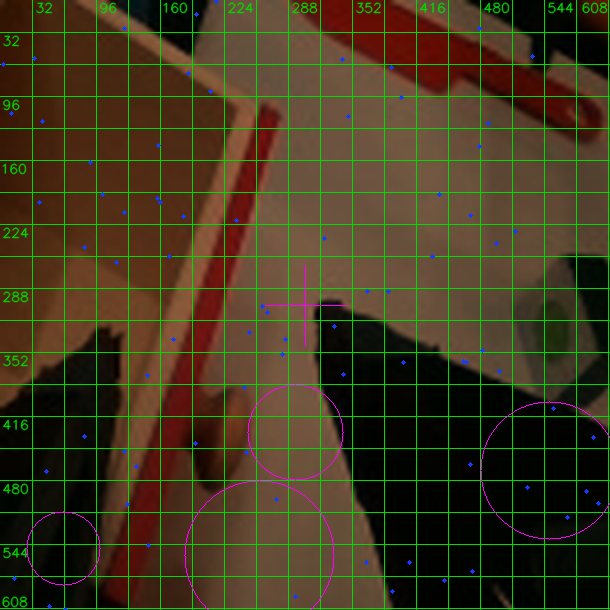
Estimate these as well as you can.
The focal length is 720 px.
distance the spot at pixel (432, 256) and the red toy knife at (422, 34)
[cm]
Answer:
Estimated: 10 cm.
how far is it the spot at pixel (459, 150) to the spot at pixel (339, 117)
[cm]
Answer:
They're about 6 cm apart.
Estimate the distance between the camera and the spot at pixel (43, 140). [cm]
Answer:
Approximately 21 cm.
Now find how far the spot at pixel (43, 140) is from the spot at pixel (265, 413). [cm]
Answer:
10 cm
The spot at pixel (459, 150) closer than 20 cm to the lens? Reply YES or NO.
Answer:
NO
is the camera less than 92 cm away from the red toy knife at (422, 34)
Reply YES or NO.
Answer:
YES
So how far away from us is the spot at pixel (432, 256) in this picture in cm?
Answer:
It's 31 cm away.
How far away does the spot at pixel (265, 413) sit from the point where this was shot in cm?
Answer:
Somewhere near 25 cm.
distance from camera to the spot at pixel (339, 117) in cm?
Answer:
Somewhere near 32 cm.
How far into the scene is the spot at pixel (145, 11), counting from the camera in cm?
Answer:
Approximately 31 cm.
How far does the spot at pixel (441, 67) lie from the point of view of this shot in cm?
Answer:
36 cm from the camera.
